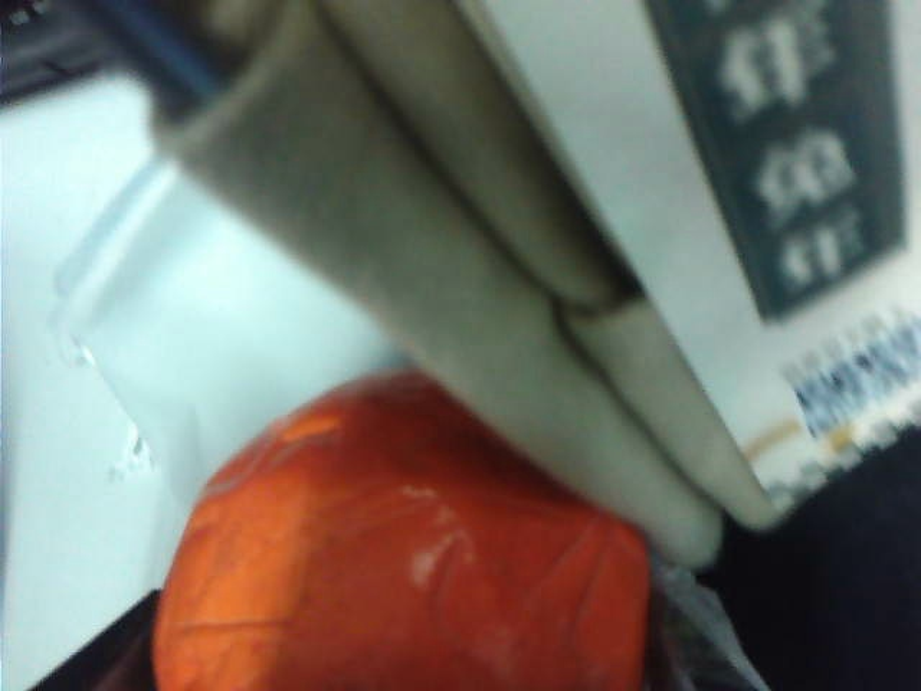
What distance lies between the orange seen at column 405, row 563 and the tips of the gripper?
around 2.5 cm
